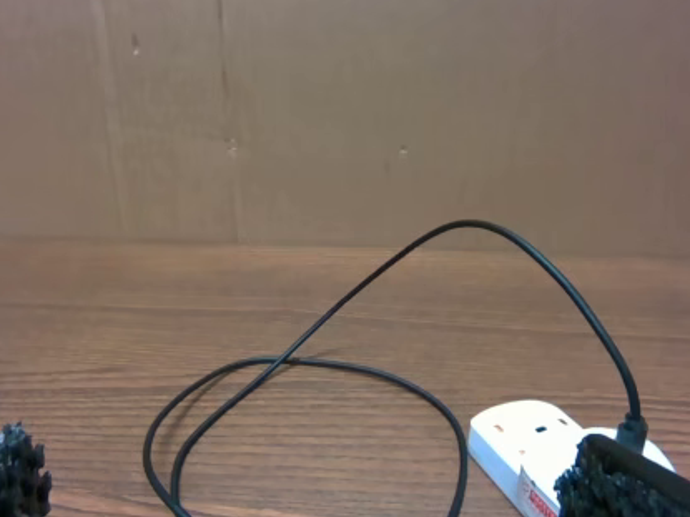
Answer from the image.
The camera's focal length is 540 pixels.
| depth of the surface at x=240, y=35 | 0.560m. |
| farther of the surface at x=556, y=316 and the surface at x=464, y=423 | The surface at x=556, y=316. |
| measured depth of the surface at x=476, y=155 | 0.591m. |
| camera-to-surface at x=448, y=27 distance | 0.542m. |
